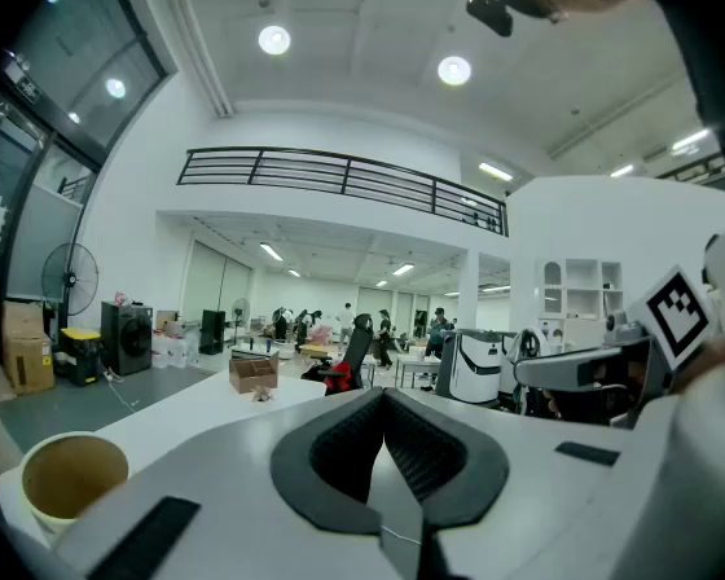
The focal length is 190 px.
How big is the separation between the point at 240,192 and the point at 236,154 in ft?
3.213

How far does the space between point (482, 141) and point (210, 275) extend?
7.155 meters

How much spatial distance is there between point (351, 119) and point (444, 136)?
1961mm

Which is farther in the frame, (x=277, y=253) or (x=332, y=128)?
(x=277, y=253)

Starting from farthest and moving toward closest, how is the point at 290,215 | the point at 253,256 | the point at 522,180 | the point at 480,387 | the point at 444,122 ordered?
the point at 253,256 > the point at 522,180 > the point at 444,122 > the point at 290,215 > the point at 480,387

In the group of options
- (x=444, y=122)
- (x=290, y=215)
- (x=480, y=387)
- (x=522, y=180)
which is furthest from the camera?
(x=522, y=180)

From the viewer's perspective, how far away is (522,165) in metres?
3.414

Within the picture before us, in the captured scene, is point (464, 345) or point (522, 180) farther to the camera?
point (522, 180)

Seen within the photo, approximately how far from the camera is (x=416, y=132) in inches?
131.72

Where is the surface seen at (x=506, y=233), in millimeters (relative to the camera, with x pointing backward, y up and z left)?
(-3208, 1145, -2831)

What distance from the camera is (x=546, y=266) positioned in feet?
6.060

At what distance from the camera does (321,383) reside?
1.034m

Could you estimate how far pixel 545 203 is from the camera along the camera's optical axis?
2.266 metres

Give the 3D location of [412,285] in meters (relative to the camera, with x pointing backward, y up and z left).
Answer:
(-5.132, 0.126, -1.339)

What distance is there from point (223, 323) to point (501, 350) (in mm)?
5779

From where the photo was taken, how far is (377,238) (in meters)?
3.378

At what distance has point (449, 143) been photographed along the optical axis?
3473 millimetres

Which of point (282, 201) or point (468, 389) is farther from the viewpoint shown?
point (282, 201)

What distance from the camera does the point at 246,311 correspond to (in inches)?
221.40

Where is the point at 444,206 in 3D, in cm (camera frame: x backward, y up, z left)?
(-313.8, 149.9, -143.5)

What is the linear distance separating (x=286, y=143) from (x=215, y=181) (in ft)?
4.560

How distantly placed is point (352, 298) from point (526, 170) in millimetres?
6148

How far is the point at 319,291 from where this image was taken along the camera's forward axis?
6.349 meters
